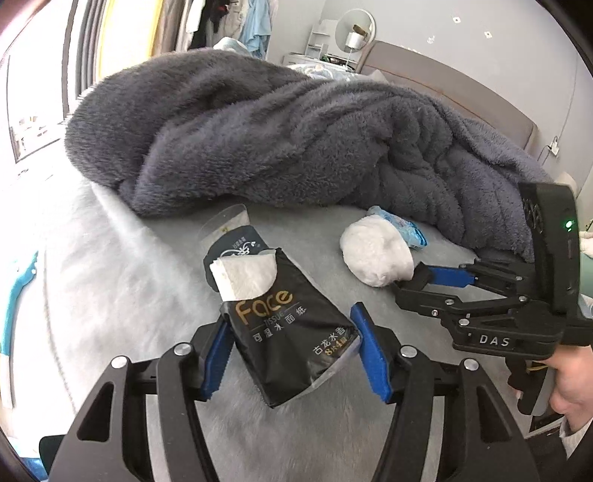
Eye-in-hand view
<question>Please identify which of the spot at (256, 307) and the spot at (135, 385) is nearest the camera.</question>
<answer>spot at (135, 385)</answer>
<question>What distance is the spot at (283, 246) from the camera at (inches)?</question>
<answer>8.0</answer>
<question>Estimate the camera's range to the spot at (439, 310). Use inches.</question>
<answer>5.4</answer>
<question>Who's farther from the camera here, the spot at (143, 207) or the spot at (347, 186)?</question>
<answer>spot at (347, 186)</answer>
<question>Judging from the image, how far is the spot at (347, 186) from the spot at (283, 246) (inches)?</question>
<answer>3.8</answer>
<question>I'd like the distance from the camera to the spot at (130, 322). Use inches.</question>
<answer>4.3</answer>
